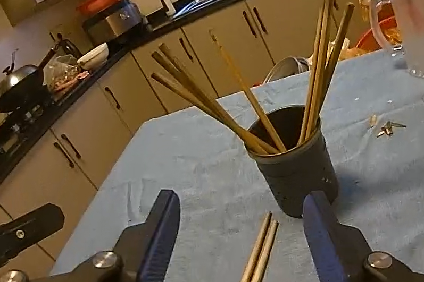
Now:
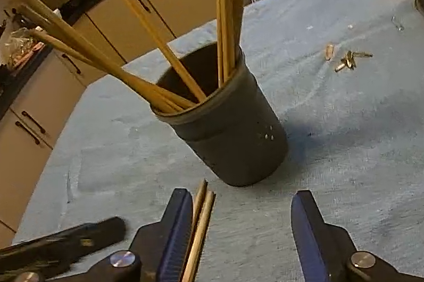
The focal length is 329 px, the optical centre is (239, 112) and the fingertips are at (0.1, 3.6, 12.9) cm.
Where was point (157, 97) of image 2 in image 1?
[252, 141]
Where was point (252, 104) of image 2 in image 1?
[321, 156]
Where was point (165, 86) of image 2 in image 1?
[254, 133]
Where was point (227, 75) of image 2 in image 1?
[310, 131]
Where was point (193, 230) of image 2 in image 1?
[257, 248]
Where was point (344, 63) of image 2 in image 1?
[384, 130]
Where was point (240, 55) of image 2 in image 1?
[319, 118]
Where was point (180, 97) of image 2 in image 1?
[266, 144]
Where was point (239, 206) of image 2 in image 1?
[299, 232]
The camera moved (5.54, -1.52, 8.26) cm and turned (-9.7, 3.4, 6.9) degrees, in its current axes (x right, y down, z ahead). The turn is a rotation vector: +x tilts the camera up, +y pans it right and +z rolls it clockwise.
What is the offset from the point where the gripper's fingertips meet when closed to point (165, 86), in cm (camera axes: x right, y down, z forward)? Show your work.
Match in image 1: (254, 133)
Lens distortion: small
Corrected for the turn = (254, 133) rotated by (9.7, -3.4, -6.9) degrees = (234, 76)
Shift in x = 234 - 165 = 69 px
Pixels from centre = 234 - 239 = -5 px
Depth = (focal length * move right - pixels from centre * move ahead) / shift = (329 * 5.54 - (-5) * 8.26) / 69 = (1822.66 - (-41.3)) / 69 = 1863.96 / 69 = 27.0 cm
Right of the camera = (x - centre x) * depth / focal length = (165 - 239) * 27.0 / 329 = -6.1 cm
Down from the camera = (y - centre y) * depth / focal length = (86 - 112) * 27.0 / 329 = -2.1 cm
Offset = (right, down, depth) - fingertips = (-6.1, -2.1, 27.0) - (0.1, 3.6, 12.9) = (-6.2, -5.7, 14.1) cm
Is that point where the fingertips would close? no
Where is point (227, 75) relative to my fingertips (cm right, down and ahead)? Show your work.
Match in image 1: (310, 131)
Lens distortion: small
Corrected for the turn = (310, 131) rotated by (9.7, -3.4, -6.9) degrees = (289, 68)
Shift in x = 289 - 227 = 62 px
Pixels from centre = 289 - 239 = 50 px
Depth = (focal length * move right - pixels from centre * move ahead) / shift = (329 * 5.54 - 50 * 8.26) / 62 = (1822.66 - 413) / 62 = 1409.66 / 62 = 22.7 cm
Right of the camera = (x - centre x) * depth / focal length = (227 - 239) * 22.7 / 329 = -0.8 cm
Down from the camera = (y - centre y) * depth / focal length = (75 - 112) * 22.7 / 329 = -2.6 cm
Offset = (right, down, depth) - fingertips = (-0.8, -2.6, 22.7) - (0.1, 3.6, 12.9) = (-0.9, -6.2, 9.8) cm
Is that point where the fingertips would close? no
